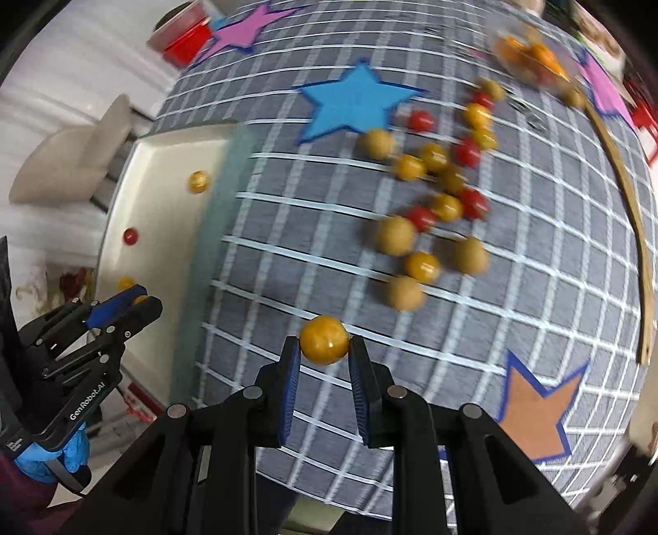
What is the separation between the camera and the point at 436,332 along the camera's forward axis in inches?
6.37

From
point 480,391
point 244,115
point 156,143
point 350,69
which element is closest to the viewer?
point 480,391

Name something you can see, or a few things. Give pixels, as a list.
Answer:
- pale chair (74,152)

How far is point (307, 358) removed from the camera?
0.365 ft

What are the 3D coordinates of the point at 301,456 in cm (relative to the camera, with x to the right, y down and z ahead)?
(-1.9, 15.4, 18.2)

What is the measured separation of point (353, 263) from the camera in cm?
18.2

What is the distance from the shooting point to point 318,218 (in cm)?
19.1

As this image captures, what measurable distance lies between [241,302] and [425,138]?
8.06 inches

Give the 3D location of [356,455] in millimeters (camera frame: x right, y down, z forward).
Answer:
(26, 143, 169)

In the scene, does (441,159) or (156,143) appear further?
(156,143)

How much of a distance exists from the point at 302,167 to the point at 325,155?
2.2 centimetres

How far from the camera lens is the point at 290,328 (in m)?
0.192

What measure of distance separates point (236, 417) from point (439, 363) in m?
0.145

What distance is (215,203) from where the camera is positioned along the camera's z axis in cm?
19.0

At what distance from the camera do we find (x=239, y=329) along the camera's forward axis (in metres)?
0.205

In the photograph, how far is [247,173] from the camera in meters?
0.213

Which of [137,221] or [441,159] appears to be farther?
[137,221]

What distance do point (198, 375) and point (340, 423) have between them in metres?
0.145
